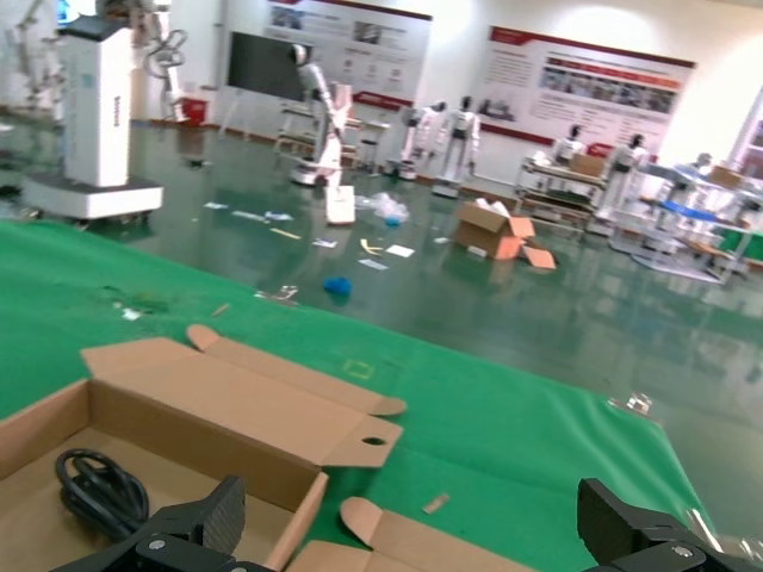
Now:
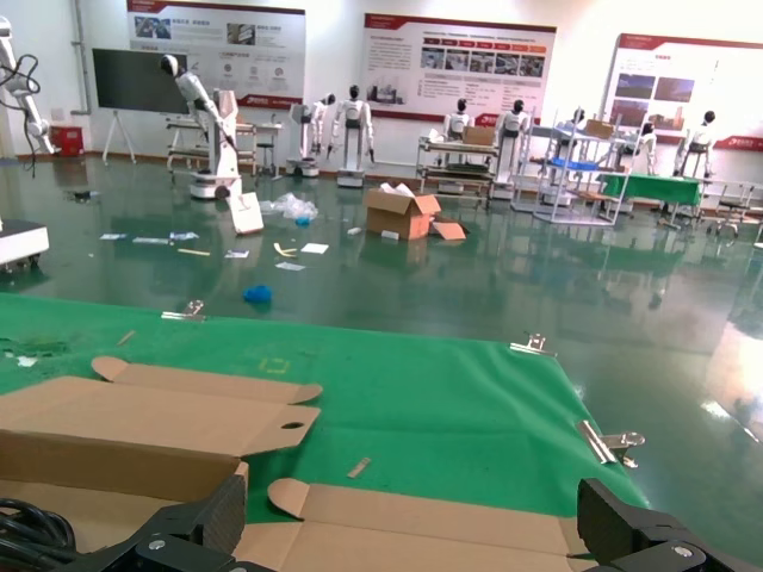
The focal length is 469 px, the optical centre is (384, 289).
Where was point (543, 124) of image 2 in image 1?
[660, 163]
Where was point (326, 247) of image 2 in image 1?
[411, 251]
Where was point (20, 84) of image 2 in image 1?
[166, 55]
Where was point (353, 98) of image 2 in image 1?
[464, 108]
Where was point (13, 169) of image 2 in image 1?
[145, 131]
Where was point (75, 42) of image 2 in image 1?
[218, 23]
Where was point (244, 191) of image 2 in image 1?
[342, 183]
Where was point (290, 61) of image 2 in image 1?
[409, 64]
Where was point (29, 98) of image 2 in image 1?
[171, 69]
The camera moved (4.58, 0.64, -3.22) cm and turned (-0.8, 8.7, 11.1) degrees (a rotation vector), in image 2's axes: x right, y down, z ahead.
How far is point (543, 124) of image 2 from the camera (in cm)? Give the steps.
In image 1: (660, 163)
Lens distortion: small
Corrected for the turn = (660, 163) rotated by (0.8, -8.7, -11.1) degrees = (545, 124)
Shift in x = 545 − 543 = 2 px, too small to triangulate
Depth by eye ≈ 640.1 cm
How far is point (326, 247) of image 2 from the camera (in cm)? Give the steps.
In image 1: (411, 251)
Lens distortion: small
Corrected for the turn = (411, 251) rotated by (0.8, -8.7, -11.1) degrees = (332, 247)
Shift in x = 332 − 326 = 6 px, too small to triangulate
Depth by eye ≈ 394.3 cm
